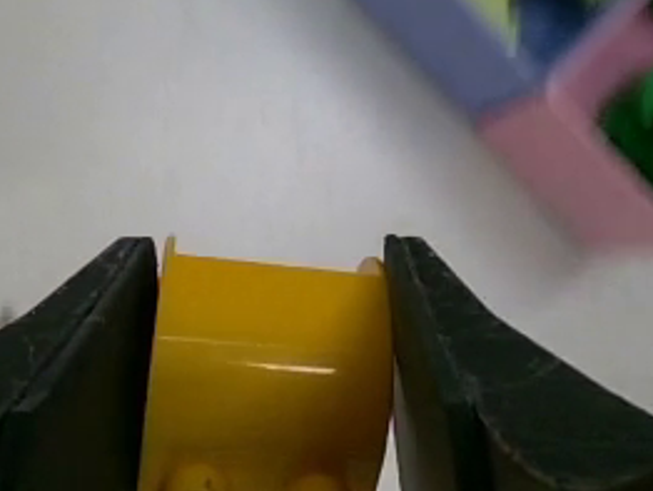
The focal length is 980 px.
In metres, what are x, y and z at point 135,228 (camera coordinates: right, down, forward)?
(-0.069, -0.007, 0.353)

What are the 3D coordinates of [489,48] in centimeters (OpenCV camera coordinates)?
(5.4, -6.5, 31.8)

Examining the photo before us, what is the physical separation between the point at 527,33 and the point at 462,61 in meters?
0.057

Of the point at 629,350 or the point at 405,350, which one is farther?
the point at 629,350

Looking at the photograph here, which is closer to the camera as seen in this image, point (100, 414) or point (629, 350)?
point (100, 414)

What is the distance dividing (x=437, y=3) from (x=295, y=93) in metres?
0.070

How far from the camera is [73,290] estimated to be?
0.396 ft

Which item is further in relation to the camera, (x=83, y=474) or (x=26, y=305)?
(x=26, y=305)

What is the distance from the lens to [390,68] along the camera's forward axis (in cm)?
37.7

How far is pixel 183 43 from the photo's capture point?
360 millimetres

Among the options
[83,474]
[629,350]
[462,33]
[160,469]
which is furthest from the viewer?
[629,350]

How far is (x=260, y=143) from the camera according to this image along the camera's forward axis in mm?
365

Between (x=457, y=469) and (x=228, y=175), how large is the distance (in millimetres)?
293

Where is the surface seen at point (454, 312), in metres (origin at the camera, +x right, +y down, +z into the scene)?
(0.014, 0.007, 0.110)

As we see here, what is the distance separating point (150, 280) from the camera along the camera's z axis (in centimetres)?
13.9

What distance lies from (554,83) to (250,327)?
225 mm

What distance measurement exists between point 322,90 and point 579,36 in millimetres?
99

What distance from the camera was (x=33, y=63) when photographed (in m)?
0.348

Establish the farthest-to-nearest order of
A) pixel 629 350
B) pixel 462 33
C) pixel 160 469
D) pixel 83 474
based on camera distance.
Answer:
1. pixel 629 350
2. pixel 462 33
3. pixel 160 469
4. pixel 83 474

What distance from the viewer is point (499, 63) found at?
0.321 m

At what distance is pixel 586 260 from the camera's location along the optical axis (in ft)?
1.282

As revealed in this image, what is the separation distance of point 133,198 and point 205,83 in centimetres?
5.1

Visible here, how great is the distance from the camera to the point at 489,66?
328 mm
